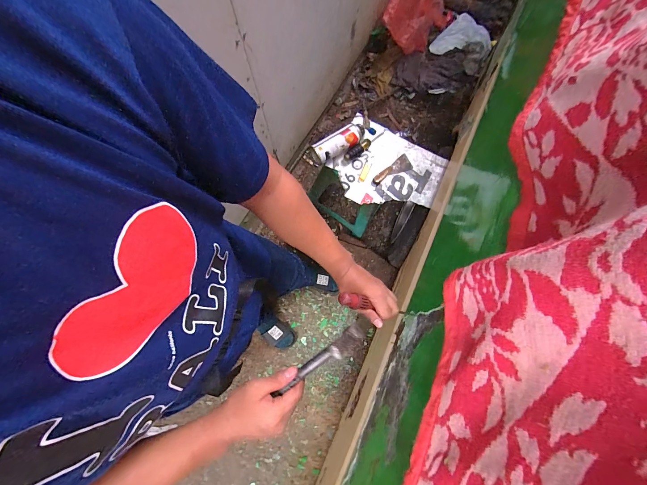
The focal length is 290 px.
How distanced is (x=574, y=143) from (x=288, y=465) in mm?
1390

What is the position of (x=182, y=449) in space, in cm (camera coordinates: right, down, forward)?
(-17.0, 25.0, 34.4)

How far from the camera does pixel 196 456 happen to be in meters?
0.348

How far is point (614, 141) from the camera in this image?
27.6cm

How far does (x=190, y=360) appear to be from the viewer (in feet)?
0.985

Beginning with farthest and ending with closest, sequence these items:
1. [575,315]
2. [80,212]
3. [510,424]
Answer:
[510,424] → [575,315] → [80,212]

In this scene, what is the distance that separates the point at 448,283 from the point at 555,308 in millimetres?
137

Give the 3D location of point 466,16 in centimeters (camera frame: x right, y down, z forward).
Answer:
(67.9, -107.1, 135.4)

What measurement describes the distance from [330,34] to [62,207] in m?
1.165

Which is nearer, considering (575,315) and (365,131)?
(575,315)

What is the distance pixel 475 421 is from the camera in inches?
12.06

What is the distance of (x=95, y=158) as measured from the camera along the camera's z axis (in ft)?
0.553

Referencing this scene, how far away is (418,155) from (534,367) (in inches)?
32.51

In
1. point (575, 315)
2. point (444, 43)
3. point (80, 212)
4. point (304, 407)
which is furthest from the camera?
point (444, 43)

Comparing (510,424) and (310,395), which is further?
(310,395)

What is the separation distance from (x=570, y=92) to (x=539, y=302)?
282 millimetres

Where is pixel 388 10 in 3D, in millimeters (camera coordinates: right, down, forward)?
(282, -1001, 1231)

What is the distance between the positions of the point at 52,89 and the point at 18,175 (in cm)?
5.0

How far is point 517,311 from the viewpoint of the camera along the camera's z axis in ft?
0.878

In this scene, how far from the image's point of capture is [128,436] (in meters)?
0.268

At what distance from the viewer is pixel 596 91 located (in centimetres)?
30.6

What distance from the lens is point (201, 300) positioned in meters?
0.327

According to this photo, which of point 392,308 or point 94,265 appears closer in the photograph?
point 94,265
